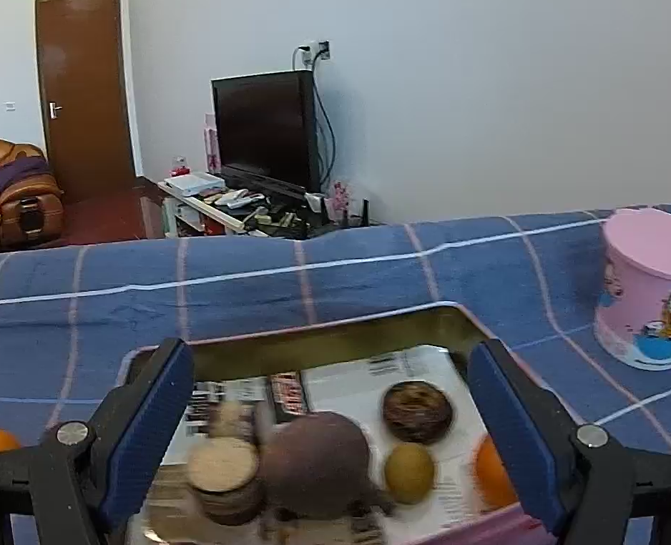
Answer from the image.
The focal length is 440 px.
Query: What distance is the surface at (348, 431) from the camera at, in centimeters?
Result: 17.8 cm
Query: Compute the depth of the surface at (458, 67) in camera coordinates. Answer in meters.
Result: 1.111 m
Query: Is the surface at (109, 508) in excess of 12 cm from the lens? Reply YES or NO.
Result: NO
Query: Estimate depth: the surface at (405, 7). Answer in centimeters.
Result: 116.9 cm
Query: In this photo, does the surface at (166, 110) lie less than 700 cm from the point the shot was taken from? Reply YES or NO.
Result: YES
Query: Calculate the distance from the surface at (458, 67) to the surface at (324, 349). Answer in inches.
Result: 43.6 in
